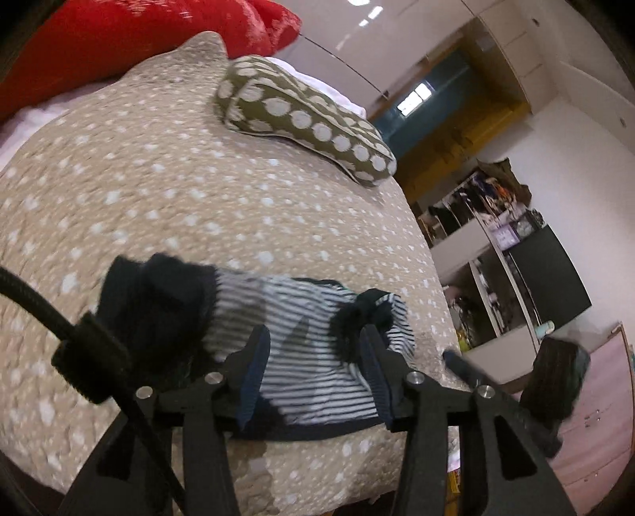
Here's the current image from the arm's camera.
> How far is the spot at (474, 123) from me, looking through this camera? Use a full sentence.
The depth of the spot at (474, 123) is 203.8 centimetres.
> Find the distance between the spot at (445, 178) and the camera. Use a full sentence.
The image puts the spot at (445, 178) at a depth of 227.8 centimetres.
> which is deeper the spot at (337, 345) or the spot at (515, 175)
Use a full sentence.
Comparing the spot at (337, 345) with the spot at (515, 175), the object at greater depth is the spot at (515, 175).
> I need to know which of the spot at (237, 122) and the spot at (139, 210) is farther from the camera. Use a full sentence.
Of the spot at (237, 122) and the spot at (139, 210), the more distant from the viewpoint is the spot at (237, 122).
